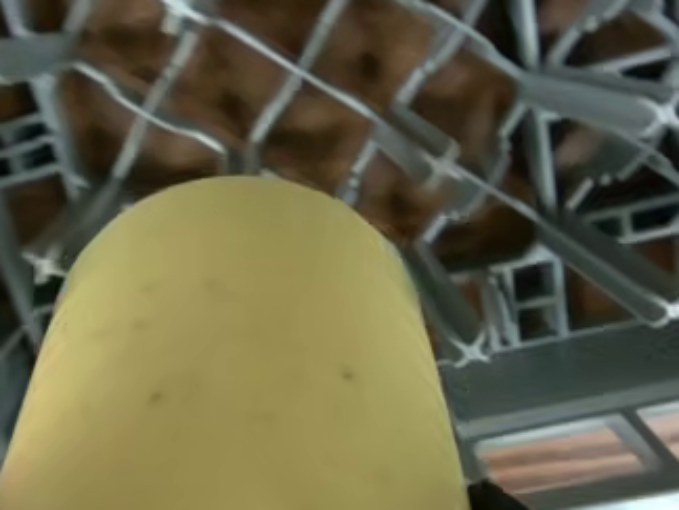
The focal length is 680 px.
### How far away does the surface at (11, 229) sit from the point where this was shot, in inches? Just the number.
9.7

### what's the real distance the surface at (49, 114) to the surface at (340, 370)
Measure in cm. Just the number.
19.0

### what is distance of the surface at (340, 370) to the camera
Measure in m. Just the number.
0.083

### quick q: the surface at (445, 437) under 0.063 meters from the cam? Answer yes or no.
No

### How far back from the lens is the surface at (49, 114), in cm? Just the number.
22.9

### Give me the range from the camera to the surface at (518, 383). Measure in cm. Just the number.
25.5

